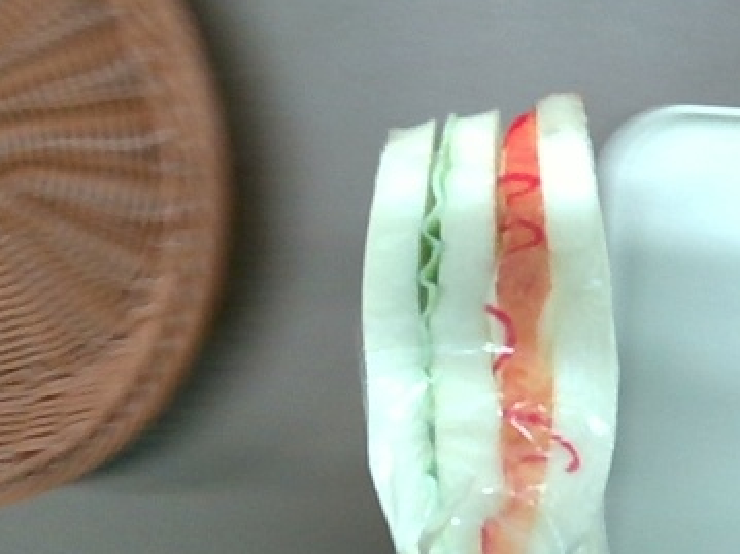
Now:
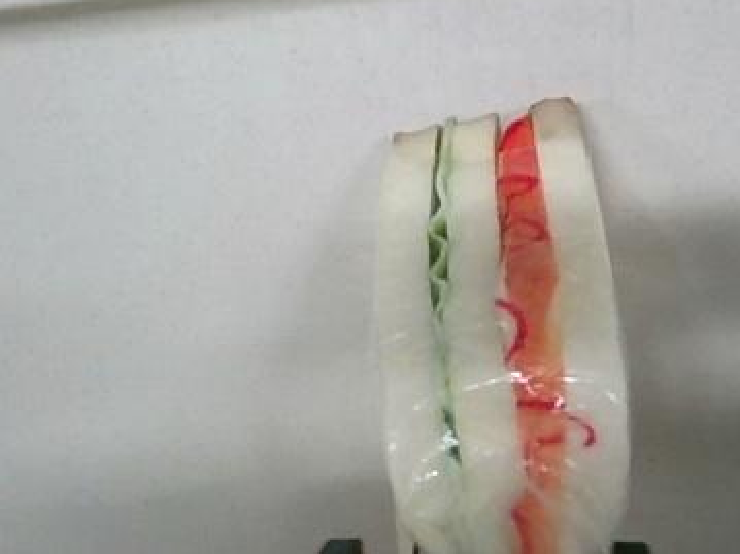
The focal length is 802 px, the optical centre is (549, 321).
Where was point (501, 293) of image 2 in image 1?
moved
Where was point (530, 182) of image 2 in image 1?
moved
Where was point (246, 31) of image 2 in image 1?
out of view
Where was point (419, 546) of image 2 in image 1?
moved
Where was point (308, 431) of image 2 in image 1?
out of view
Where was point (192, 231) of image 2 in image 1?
out of view
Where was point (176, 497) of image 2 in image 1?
out of view
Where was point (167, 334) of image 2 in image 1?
out of view
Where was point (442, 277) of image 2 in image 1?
moved
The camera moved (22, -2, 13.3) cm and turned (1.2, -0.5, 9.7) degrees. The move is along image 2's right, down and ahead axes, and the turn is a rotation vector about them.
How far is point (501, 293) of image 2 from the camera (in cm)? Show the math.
In image 1: it moved, so can't triangulate
Depth ≈ 15.1 cm
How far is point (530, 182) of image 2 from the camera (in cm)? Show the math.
In image 1: it moved, so can't triangulate
Depth ≈ 16.7 cm
